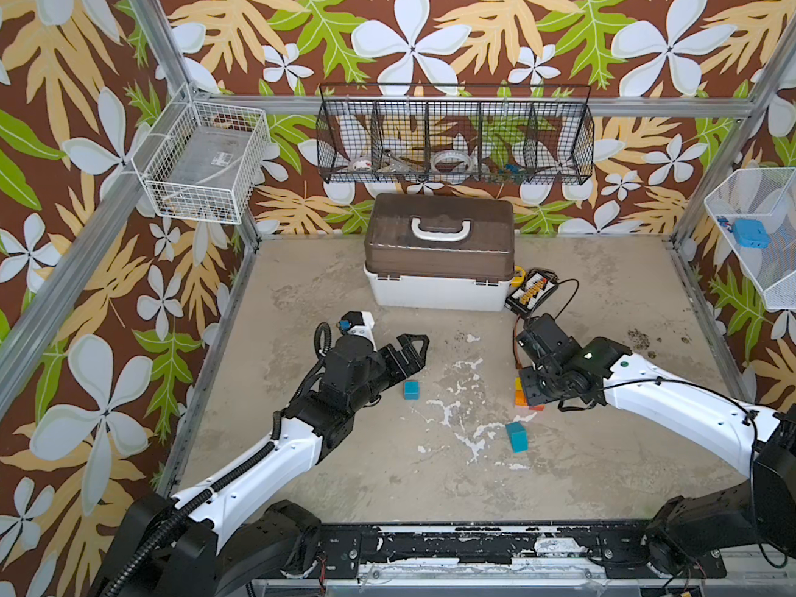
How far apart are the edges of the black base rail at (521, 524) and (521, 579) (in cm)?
8.1
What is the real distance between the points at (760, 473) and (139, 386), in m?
0.938
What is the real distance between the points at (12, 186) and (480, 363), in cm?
81.3
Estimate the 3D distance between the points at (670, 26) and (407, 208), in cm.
68.1
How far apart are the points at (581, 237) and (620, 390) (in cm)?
76.4
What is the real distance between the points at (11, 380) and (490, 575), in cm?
73.3
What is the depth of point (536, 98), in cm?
94.8
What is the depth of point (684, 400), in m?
0.508
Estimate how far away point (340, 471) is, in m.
0.849
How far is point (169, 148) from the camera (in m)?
0.835
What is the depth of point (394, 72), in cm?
90.6
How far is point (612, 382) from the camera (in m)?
0.562
